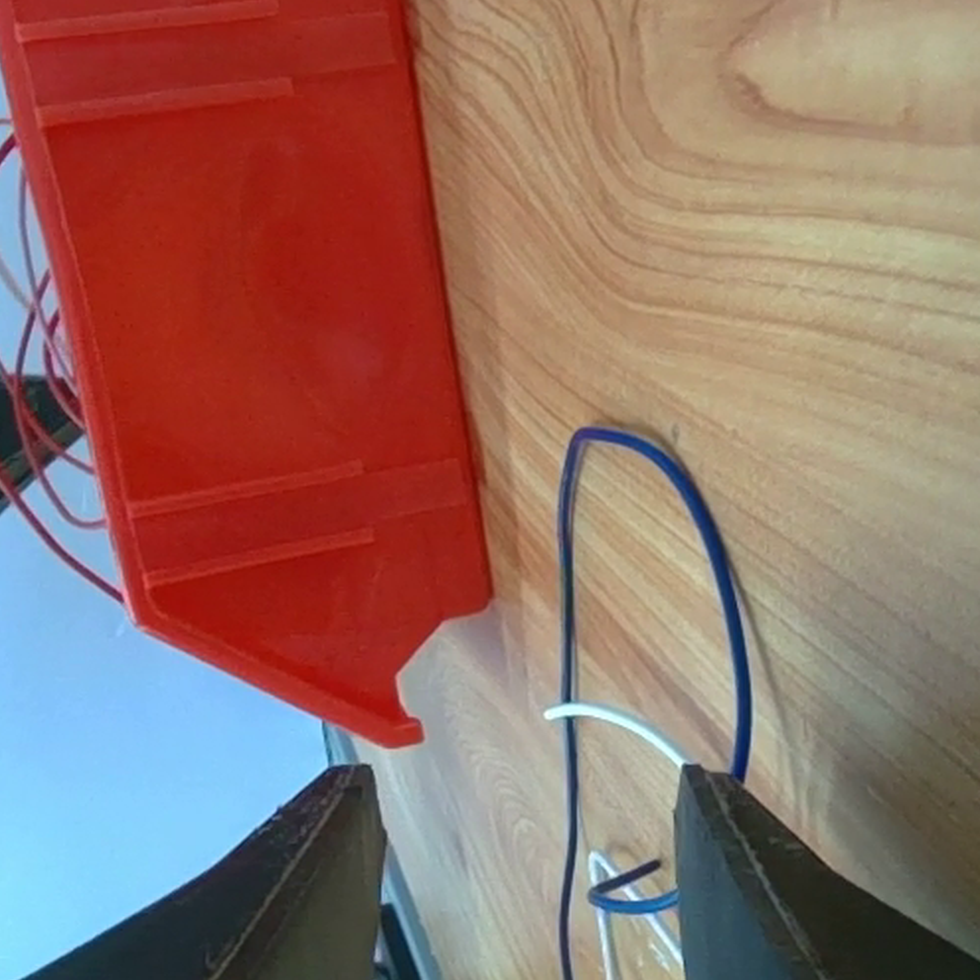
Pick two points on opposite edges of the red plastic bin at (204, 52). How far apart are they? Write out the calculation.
Actual size ≈ 7.7 cm
Edges: (75, 359), (444, 302)
Apparent size = √((444 − 75)² + (359 − 302)²) = 373 px
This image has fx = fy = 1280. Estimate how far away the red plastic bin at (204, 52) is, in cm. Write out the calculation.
Distance = focal length × actual size ÷ apparent size = 1280 × 7.7 ÷ 373 = 26.4 cm
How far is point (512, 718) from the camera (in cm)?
30.3
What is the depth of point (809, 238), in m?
0.125
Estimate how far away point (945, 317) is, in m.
0.106
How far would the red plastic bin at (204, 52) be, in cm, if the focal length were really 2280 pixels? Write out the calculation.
Distance = focal length × actual size ÷ apparent size = 2280 × 7.7 ÷ 373 = 47.1 cm
